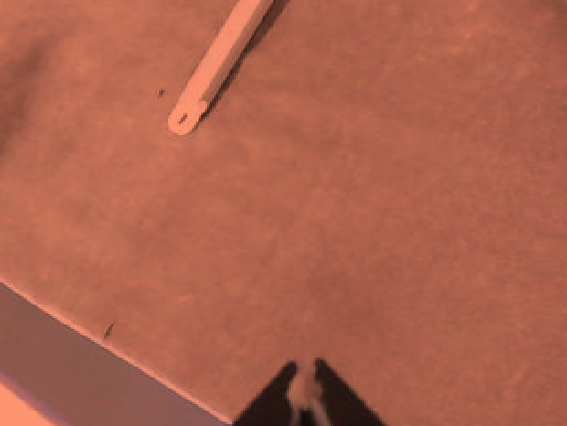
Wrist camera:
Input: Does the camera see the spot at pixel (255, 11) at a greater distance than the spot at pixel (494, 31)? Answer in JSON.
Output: {"estimate": true}
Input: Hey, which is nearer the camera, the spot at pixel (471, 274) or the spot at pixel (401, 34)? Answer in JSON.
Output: {"estimate": "spot at pixel (471, 274)"}
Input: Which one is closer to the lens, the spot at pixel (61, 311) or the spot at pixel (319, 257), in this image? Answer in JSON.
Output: {"estimate": "spot at pixel (319, 257)"}
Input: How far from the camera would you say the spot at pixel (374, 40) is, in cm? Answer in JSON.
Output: {"estimate_cm": 41.1}
